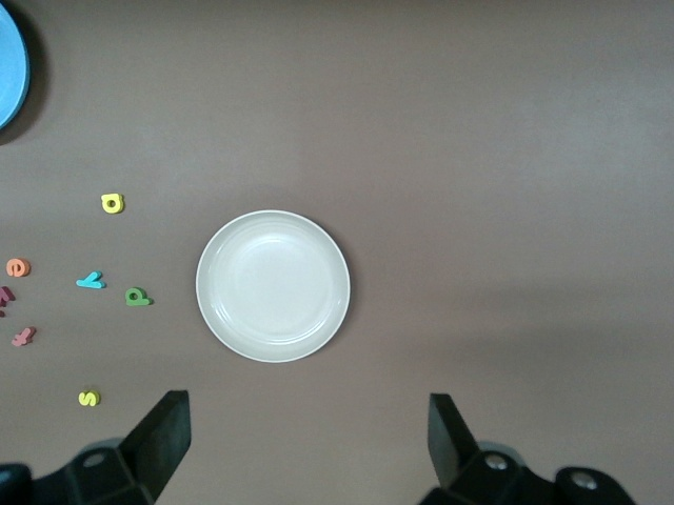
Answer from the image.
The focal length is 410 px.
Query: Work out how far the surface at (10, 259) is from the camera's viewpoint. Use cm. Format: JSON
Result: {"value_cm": 55.4}
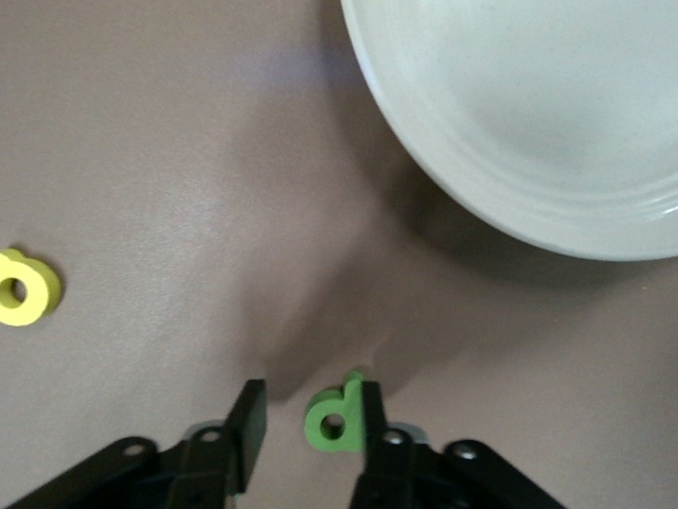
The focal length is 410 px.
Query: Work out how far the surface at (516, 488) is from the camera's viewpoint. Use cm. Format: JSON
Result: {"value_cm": 9.5}
